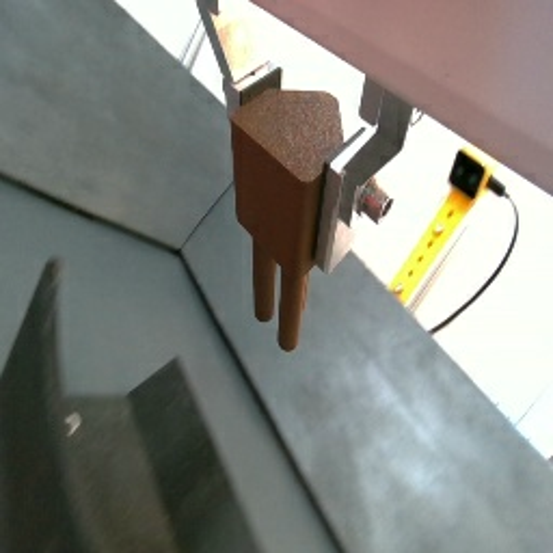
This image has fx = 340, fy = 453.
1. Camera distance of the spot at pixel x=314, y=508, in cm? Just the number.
29.9
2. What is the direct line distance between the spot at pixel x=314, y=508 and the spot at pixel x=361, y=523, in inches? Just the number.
1.6
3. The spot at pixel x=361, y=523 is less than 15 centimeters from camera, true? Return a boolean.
False
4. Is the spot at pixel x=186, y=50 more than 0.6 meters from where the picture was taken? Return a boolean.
True
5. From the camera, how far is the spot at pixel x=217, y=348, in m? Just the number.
0.377
